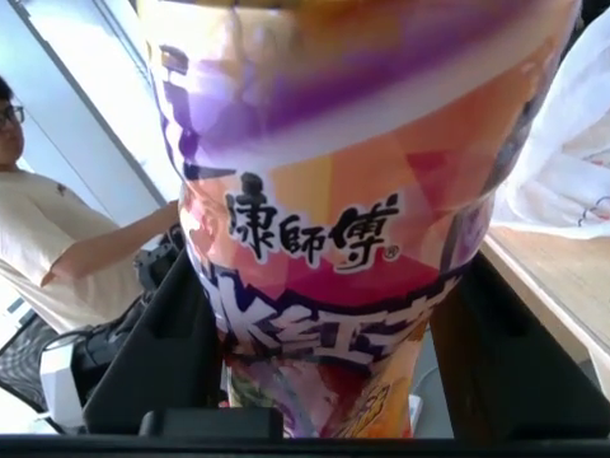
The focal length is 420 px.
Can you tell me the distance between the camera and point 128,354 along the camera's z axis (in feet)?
0.25

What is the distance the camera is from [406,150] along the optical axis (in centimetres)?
5.7

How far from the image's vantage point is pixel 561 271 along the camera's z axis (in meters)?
0.37

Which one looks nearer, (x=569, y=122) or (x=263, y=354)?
(x=263, y=354)

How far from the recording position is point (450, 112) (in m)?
0.06

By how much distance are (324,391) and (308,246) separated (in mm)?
41

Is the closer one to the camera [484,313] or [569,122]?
[484,313]

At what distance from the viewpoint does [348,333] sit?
0.08 meters

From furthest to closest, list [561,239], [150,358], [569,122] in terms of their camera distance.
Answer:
[569,122]
[561,239]
[150,358]

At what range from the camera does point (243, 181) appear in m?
0.06

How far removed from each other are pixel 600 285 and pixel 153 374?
14.59 inches

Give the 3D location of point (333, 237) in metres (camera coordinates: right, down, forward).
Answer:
(0.004, 0.001, 0.064)

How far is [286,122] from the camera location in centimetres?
5.3

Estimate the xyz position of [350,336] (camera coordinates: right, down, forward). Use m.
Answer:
(0.008, 0.020, 0.079)

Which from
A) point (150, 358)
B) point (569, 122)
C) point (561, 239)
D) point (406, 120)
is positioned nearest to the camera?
point (406, 120)

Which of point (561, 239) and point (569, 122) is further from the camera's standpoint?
point (569, 122)

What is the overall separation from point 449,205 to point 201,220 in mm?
39

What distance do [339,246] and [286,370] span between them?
35 millimetres

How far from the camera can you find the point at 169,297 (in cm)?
8.9

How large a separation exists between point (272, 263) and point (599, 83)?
59.0cm

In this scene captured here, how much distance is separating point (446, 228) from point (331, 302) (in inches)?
0.89

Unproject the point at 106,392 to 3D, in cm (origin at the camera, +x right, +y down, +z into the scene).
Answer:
(-3.4, 2.8, 7.0)

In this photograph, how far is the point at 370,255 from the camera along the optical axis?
0.219 feet
